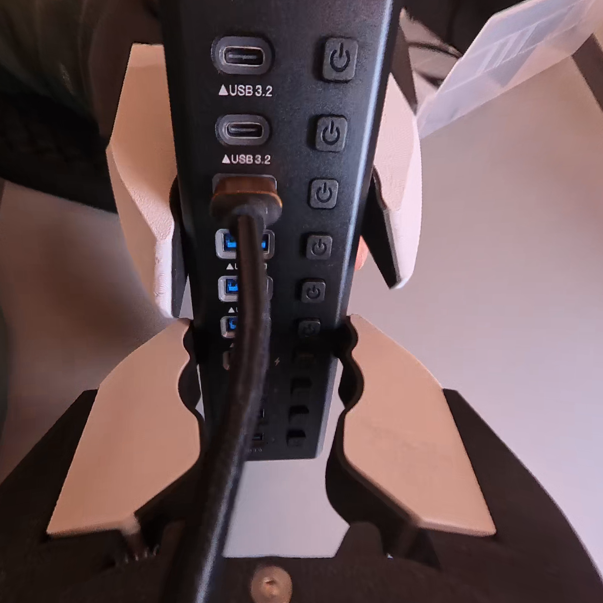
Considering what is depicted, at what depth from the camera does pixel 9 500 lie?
5.6cm

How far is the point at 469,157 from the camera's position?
35.6 centimetres

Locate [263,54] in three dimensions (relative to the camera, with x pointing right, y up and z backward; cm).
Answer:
(-0.9, 5.0, -8.0)

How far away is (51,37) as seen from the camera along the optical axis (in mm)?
219

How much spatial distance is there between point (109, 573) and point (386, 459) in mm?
53

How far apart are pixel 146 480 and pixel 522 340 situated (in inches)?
11.21

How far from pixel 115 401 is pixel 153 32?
12.4 cm

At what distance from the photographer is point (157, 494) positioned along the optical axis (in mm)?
60

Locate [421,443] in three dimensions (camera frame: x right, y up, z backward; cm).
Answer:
(2.6, -3.2, -7.5)

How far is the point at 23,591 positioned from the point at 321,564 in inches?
1.77

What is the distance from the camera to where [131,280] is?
0.240 m

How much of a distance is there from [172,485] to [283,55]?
9.1cm

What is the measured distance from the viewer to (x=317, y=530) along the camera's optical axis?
18.8cm

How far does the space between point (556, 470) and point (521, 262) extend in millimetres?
160

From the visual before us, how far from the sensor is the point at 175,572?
0.147ft

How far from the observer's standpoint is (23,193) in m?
0.258

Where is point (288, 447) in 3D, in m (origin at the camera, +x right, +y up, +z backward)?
(-0.006, -0.061, -0.137)

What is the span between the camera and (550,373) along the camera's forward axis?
0.264m
